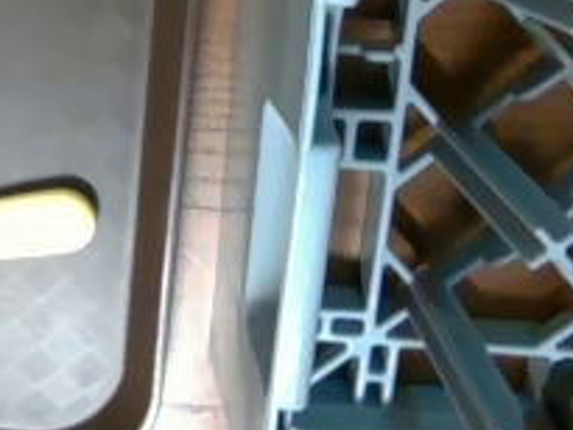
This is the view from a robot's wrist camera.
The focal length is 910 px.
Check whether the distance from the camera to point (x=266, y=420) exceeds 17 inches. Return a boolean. false
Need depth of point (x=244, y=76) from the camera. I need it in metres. It's 0.289 metres away.
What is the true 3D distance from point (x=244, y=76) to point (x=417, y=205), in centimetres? They're about 7.1 centimetres apart.
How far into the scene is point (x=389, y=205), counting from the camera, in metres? Roughly 0.296 metres from the viewpoint.
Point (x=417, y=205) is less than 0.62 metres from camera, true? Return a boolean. true
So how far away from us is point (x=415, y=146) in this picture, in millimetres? Maybe 297 millimetres.
